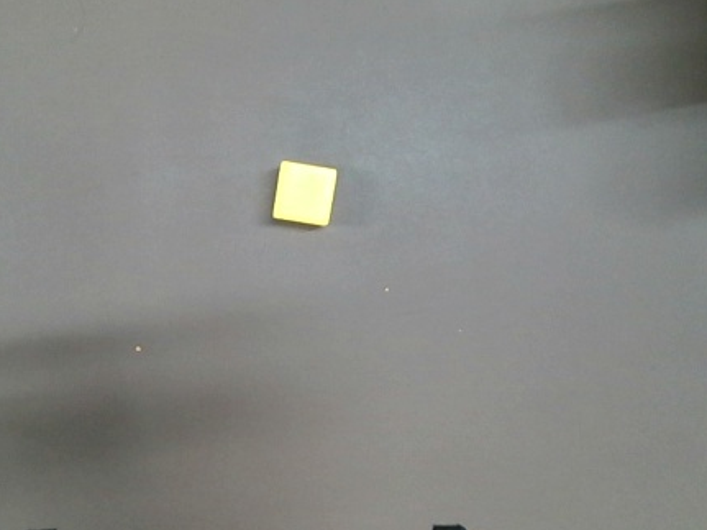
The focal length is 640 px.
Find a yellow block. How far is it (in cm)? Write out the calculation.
Pixel: (304, 186)
Opposite edges: (300, 221), (309, 164)
Size in pixels = sqrt((309 - 300)^2 + (221 - 164)^2) = 58 px
True size: about 4.9 cm
Depth = focal length * true size / size in pixels = 640 * 4.9 / 58 = 54.1 cm
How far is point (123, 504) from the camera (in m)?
0.639
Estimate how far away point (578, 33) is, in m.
0.570
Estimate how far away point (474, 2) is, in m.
0.567
